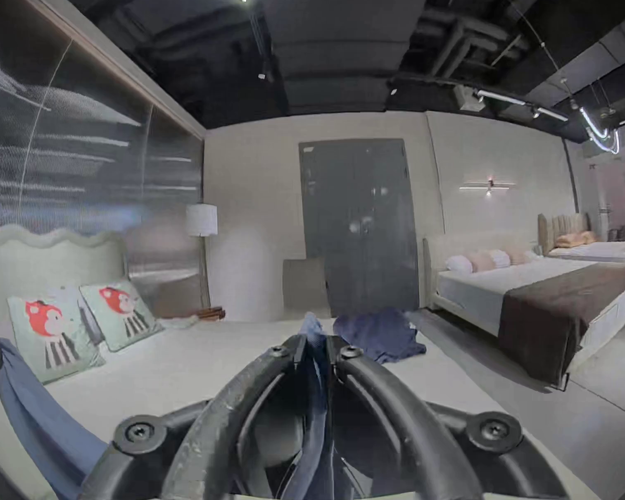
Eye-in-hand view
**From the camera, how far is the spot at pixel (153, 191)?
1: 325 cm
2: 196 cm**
2

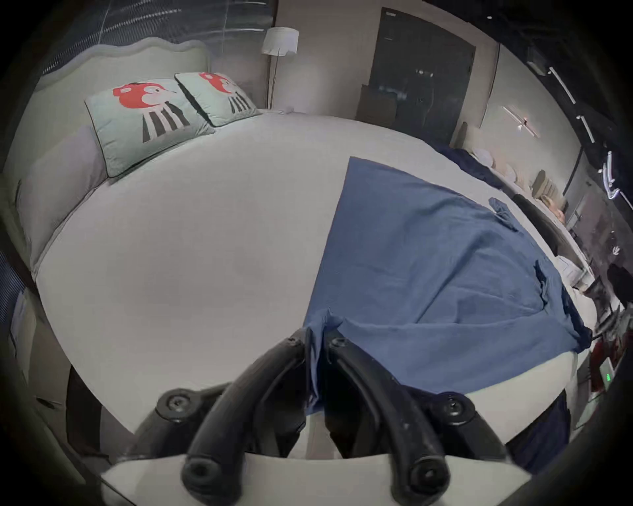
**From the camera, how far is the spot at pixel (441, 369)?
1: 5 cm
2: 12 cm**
2

